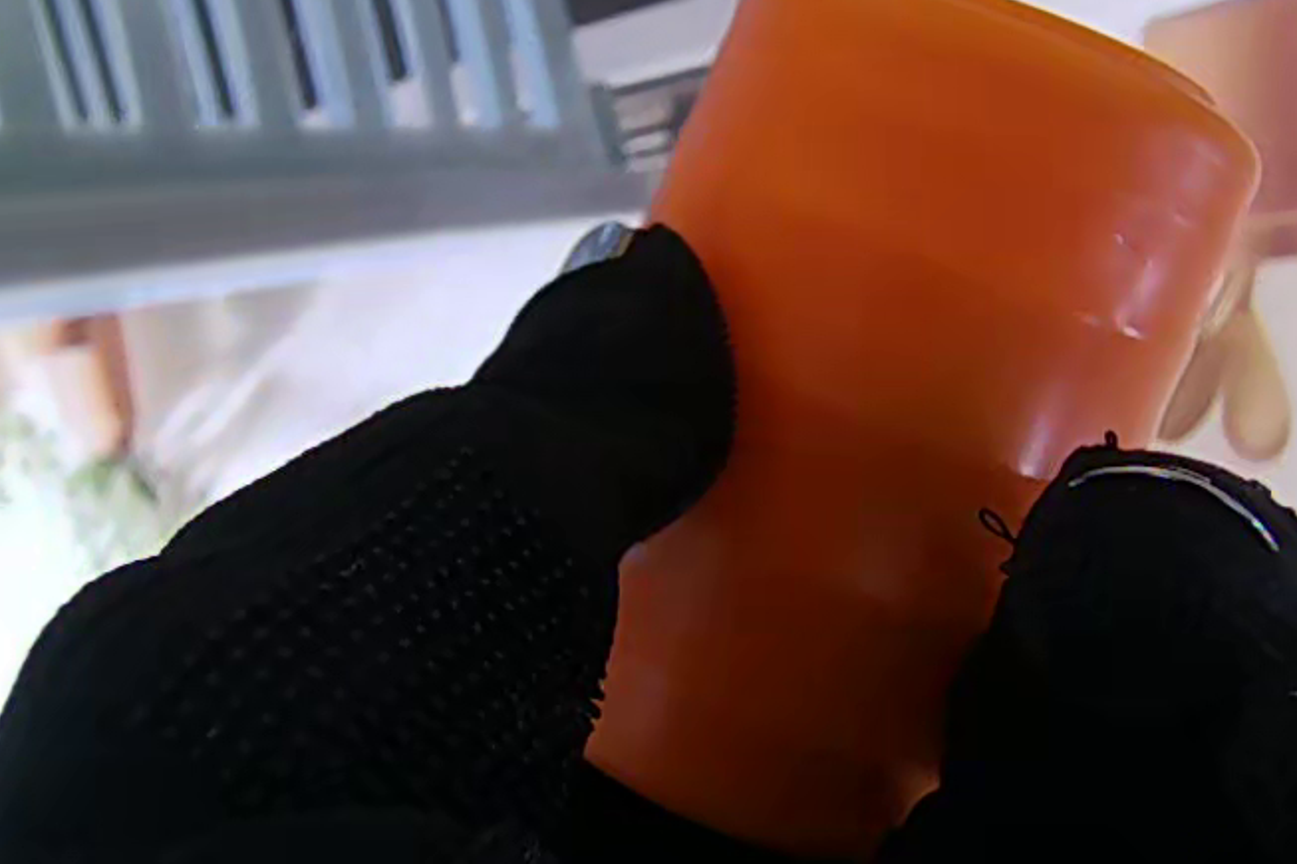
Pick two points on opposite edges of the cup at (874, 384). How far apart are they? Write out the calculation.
True span ≈ 8.9 cm
Opposite edges: (688, 813), (1038, 8)
Span in pixels = √((1038 − 688)² + (813 − 8)²) = 878 px
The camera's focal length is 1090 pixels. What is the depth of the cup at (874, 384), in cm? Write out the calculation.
Distance from the camera = focal length × true span / span in pixels = 1090 × 8.9 / 878 = 11.0 cm
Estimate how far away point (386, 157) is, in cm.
20.5
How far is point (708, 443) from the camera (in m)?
0.11
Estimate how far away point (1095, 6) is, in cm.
40.0
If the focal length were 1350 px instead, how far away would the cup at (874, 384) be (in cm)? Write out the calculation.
Distance from the camera = focal length × true span / span in pixels = 1350 × 8.9 / 878 = 13.7 cm
